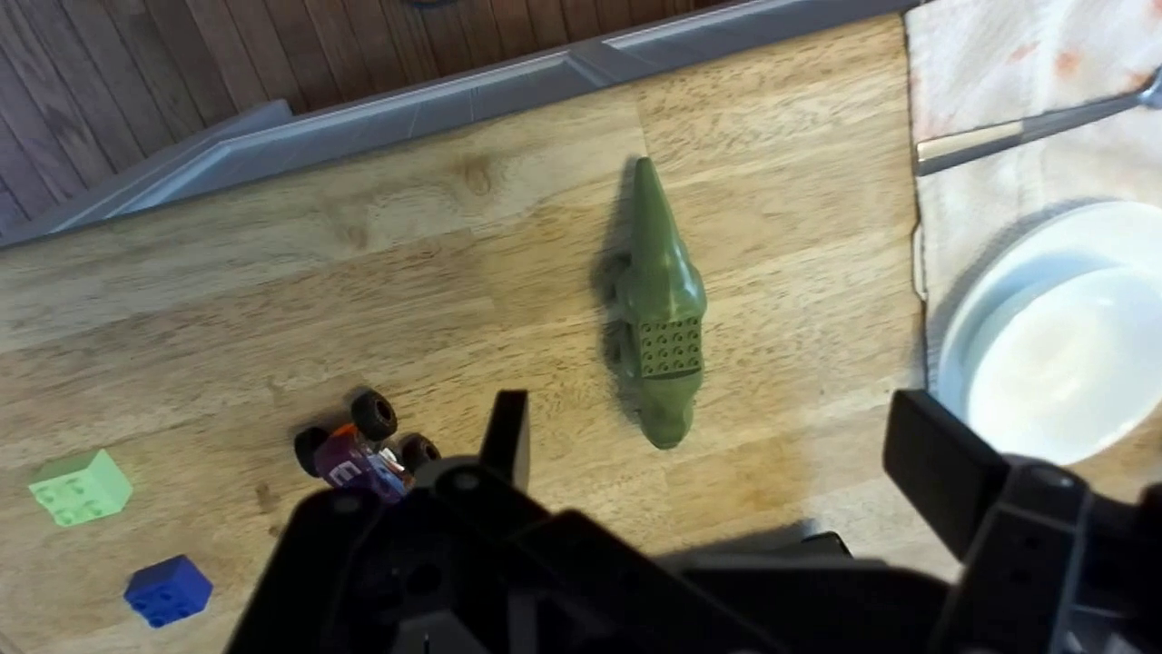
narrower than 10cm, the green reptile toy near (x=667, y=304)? yes
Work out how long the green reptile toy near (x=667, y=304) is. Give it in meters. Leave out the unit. 0.147
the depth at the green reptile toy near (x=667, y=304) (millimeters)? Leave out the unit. 321
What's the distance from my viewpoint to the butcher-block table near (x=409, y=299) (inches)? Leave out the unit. 14.1
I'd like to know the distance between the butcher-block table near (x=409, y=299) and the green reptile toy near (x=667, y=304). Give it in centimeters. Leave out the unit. 14.0
